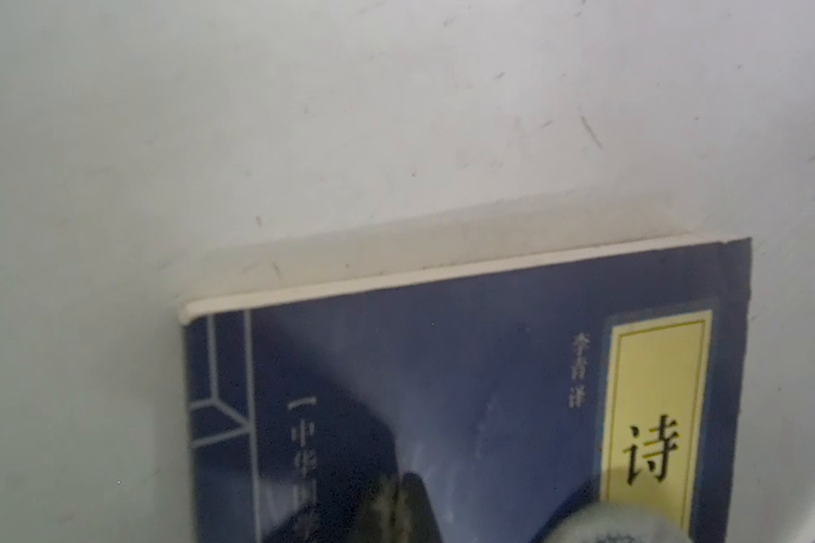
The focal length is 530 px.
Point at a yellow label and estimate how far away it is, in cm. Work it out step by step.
Location: (658, 350)
Opposite edges: (643, 505), (662, 317)
Size in pixels = √((662 − 643)² + (505 − 317)²) = 189 px
Actual size ≈ 4.4 cm
Distance = focal length × actual size ÷ size in pixels = 530 × 4.4 ÷ 189 = 12.3 cm
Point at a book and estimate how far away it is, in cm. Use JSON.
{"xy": [538, 379], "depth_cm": 10.3}
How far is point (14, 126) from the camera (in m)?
0.07
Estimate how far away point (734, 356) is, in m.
0.13
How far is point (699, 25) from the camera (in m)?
0.12
